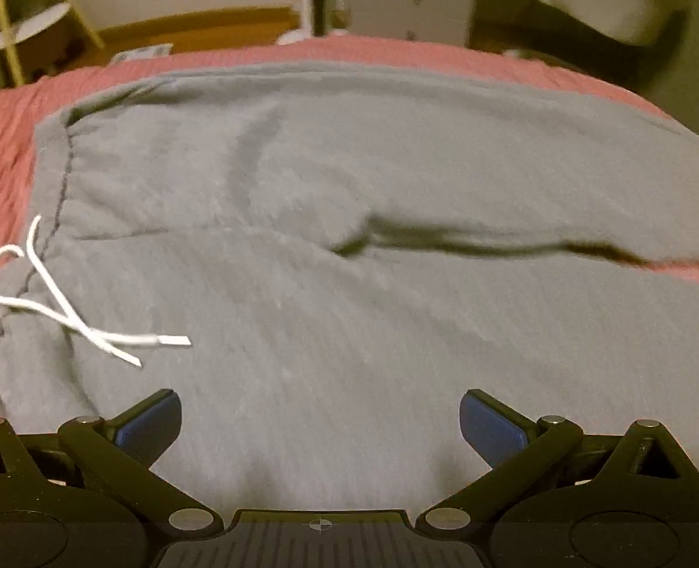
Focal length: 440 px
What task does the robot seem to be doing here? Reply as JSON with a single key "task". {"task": "handling or folding clothing laid out on a bed"}
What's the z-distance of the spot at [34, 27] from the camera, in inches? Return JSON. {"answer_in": 44.9}
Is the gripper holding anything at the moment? No, its jaws are open and nothing is held between them.
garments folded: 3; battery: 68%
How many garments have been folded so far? 3 garments have been folded so far.
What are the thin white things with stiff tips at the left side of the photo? They look like the ends of a drawstring.
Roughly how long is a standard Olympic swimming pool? 50 metres
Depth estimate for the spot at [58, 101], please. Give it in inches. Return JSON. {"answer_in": 16.8}
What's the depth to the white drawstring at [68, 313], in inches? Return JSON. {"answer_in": 10.2}
